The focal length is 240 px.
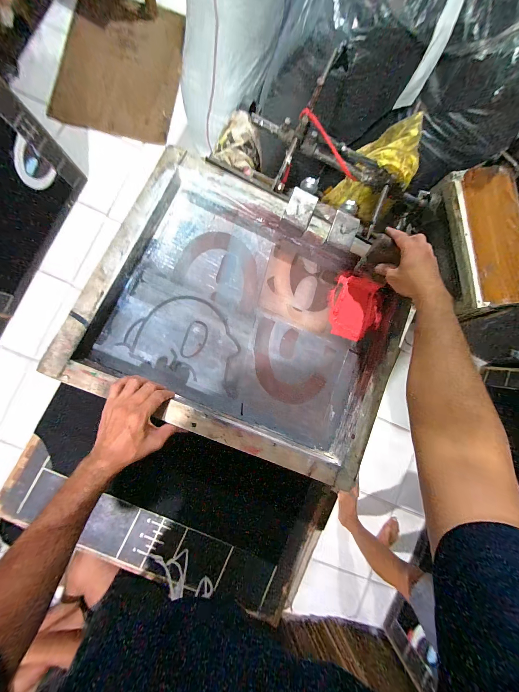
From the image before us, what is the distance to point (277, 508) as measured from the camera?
53.6 cm

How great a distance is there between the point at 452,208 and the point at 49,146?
1602 millimetres

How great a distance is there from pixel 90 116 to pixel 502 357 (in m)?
2.497

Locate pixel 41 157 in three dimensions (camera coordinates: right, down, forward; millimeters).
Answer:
(-914, -790, 1005)

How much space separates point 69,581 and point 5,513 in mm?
966

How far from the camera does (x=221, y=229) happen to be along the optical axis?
1.637ft

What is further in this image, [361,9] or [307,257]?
[361,9]

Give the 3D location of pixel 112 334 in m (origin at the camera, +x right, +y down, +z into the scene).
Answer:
(-0.274, -0.022, 0.446)

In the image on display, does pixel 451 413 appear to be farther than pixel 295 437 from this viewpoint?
No

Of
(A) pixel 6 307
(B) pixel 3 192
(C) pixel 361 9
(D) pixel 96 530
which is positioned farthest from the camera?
(A) pixel 6 307

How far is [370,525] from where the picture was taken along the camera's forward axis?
1.166m

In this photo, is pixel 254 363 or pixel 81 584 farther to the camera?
pixel 81 584

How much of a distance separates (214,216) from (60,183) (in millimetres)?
1156

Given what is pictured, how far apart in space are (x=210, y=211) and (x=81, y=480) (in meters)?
0.515

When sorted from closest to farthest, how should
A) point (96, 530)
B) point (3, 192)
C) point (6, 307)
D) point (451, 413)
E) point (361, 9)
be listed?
point (451, 413) → point (96, 530) → point (361, 9) → point (3, 192) → point (6, 307)

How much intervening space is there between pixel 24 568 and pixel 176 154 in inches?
25.67

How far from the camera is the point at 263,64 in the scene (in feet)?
3.048

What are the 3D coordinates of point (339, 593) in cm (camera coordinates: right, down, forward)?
(42.5, 131.3, 127.1)

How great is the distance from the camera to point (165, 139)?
1331 millimetres

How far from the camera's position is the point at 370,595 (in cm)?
122.3

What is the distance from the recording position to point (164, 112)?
129.9 cm

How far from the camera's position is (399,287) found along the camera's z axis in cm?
39.3

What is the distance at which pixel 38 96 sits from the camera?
1366 millimetres
